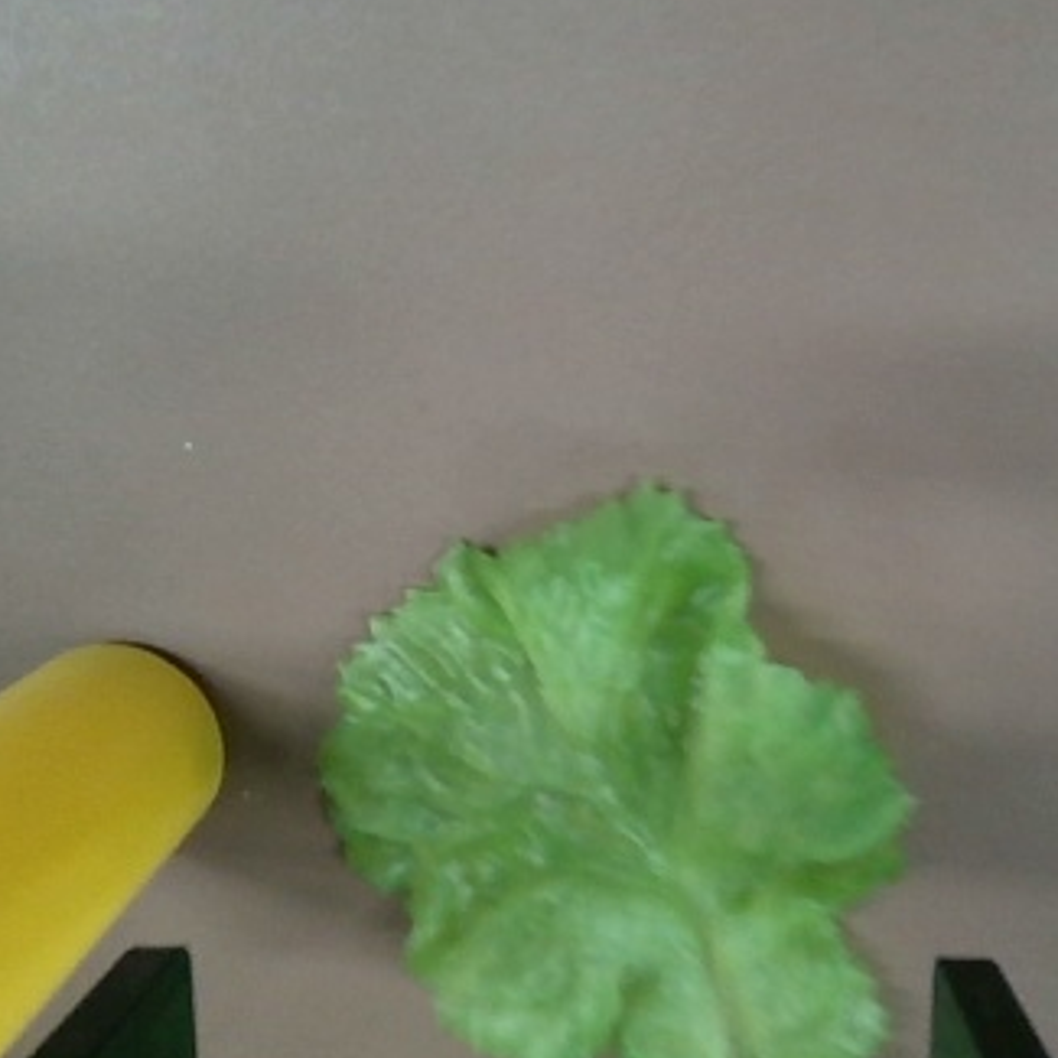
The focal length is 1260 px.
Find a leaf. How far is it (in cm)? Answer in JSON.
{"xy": [623, 815], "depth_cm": 26.8}
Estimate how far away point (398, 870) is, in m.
0.28
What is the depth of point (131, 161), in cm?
25.3
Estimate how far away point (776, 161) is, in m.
0.25
